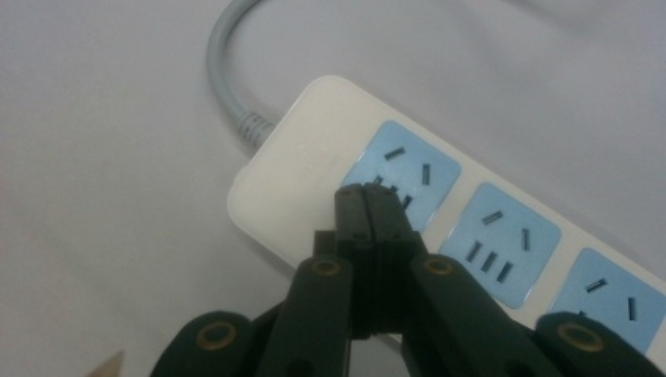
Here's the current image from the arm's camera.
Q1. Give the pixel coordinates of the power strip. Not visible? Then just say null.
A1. x=313, y=148

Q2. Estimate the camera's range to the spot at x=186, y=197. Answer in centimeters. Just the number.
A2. 15.5

